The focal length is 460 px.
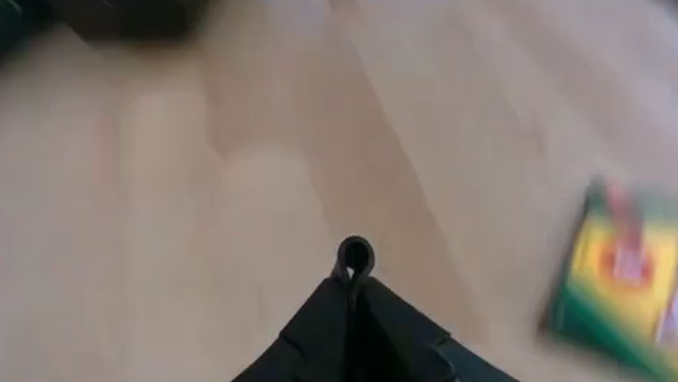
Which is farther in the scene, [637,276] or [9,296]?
[9,296]

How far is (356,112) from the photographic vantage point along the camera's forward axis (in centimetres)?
26.0

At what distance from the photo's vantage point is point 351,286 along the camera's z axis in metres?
0.099

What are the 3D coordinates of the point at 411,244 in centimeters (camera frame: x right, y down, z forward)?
(3.1, 2.4, 20.4)

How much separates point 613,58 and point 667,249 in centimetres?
13.2

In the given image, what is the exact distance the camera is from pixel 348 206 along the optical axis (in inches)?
8.66

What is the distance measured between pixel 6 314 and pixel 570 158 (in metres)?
0.275

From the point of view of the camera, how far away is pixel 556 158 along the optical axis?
8.98 inches

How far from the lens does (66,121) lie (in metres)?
0.279

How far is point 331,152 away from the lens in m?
0.243

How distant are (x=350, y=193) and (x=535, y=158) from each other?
0.296ft

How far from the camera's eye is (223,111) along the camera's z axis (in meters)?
0.271

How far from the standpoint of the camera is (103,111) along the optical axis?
282mm

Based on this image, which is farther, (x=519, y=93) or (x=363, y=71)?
(x=363, y=71)

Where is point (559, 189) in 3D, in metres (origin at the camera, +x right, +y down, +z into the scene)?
(0.099, 0.000, 0.216)

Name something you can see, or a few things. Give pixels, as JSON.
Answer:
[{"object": "small dark ring", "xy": [354, 256]}]

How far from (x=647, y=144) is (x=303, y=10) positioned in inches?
8.82

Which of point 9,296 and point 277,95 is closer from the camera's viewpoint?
point 9,296
